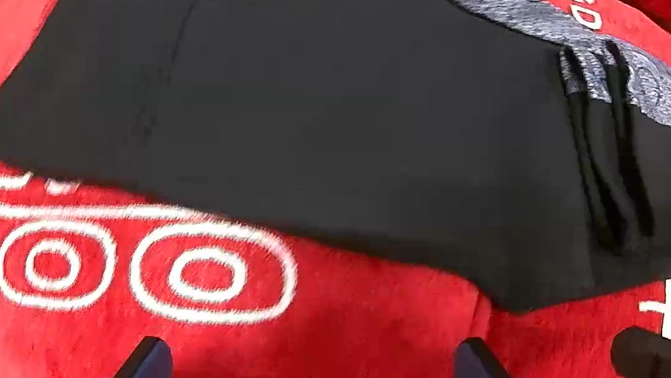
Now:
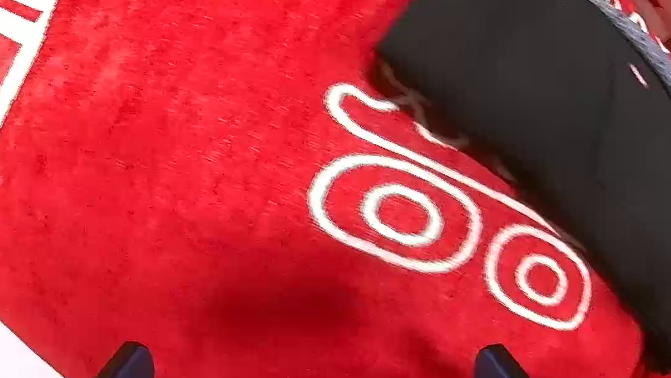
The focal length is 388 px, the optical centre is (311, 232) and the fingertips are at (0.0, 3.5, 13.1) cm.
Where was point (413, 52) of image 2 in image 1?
out of view
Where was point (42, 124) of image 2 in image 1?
out of view
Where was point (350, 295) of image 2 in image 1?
[36, 344]
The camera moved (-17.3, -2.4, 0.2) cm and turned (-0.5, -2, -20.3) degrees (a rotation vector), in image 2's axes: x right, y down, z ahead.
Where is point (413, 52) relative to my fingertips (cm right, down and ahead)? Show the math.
Match in image 1: out of view, so can't triangulate
Depth by eye ≈ 15.4 cm
Right of the camera ≈ 4.5 cm
Down from the camera ≈ -7.9 cm
Offset = (right, down, depth) - fingertips = (4.5, -7.9, 15.4) - (0.0, 3.5, 13.1) = (4.5, -11.4, 2.3) cm
Between the fingers? no
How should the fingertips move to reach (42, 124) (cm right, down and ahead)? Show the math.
Match in image 1: out of view, so can't triangulate
Depth by eye ≈ 16.9 cm
Right of the camera ≈ -14.7 cm
Down from the camera ≈ -5.9 cm
Offset = (right, down, depth) - fingertips = (-14.7, -5.9, 16.9) - (0.0, 3.5, 13.1) = (-14.7, -9.4, 3.8) cm
Between the fingers? no
